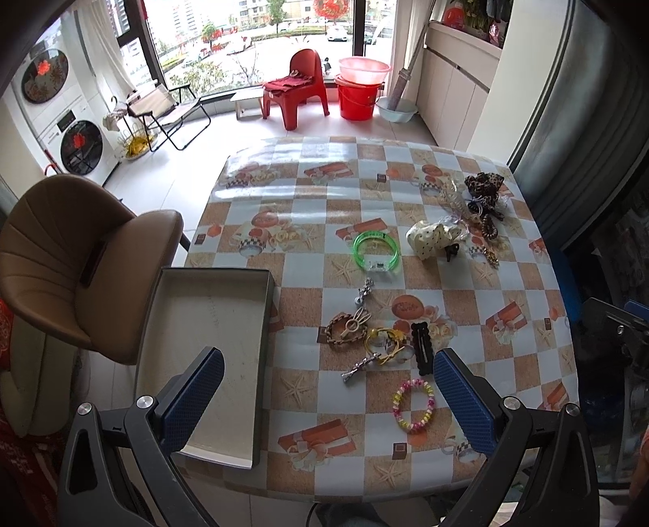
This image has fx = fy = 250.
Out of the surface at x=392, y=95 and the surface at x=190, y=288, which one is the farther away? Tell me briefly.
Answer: I'd go with the surface at x=392, y=95.
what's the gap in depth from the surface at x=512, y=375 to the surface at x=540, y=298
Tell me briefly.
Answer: Roughly 61 millimetres.
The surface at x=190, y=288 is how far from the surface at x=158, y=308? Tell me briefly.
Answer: Approximately 71 millimetres.
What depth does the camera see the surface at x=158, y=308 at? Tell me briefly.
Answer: I'd estimate 367 millimetres.
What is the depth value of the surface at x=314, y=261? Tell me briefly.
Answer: Around 423 millimetres.
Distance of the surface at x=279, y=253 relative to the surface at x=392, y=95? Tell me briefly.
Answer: Looks like 1848 millimetres.
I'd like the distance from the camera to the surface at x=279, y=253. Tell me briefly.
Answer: 432 millimetres.
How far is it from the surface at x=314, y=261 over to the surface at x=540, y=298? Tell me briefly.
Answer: Approximately 472 millimetres.
